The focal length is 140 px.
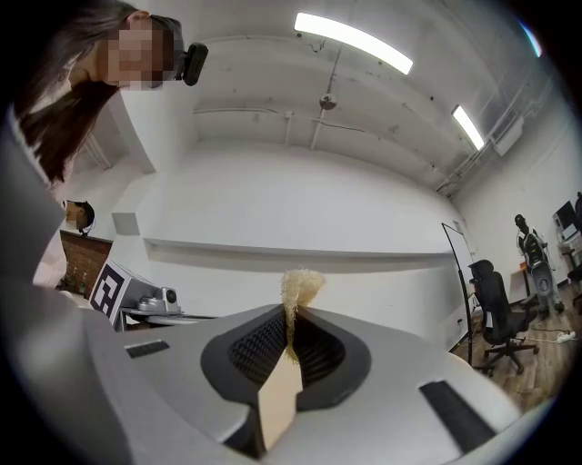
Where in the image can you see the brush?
[296,289]

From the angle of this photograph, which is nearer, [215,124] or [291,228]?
[291,228]

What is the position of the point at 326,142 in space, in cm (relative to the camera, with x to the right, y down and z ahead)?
(47.6, -129.8, 170.1)

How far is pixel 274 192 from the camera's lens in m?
1.258

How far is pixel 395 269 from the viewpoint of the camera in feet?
4.143

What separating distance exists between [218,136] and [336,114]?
170.4 cm

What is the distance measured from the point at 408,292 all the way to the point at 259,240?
1.610m

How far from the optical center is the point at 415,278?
1.253 metres

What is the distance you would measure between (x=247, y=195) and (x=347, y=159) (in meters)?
1.605

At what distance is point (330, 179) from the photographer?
1.515m

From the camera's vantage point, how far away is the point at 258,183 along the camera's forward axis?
128.2cm

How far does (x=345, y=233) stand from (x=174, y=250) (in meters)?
1.496

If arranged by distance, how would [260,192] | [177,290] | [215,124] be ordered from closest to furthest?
1. [177,290]
2. [260,192]
3. [215,124]

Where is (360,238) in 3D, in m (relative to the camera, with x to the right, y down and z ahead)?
(0.611, 0.040, 1.175)

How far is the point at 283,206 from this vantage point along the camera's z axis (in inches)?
46.94

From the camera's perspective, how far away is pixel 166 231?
0.886m

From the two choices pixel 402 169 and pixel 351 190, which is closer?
pixel 351 190

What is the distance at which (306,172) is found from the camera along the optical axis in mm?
1496
